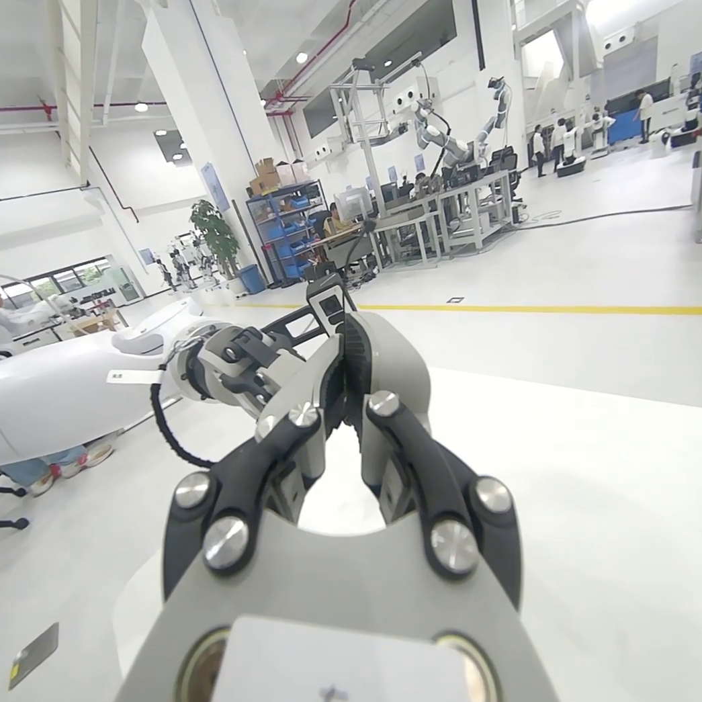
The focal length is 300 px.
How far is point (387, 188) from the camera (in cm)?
414.0
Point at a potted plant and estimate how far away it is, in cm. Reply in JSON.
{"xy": [207, 220], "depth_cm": 497.3}
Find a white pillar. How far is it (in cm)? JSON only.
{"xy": [193, 48], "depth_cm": 407.9}
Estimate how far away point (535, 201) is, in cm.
470.6
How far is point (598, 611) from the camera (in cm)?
24.3
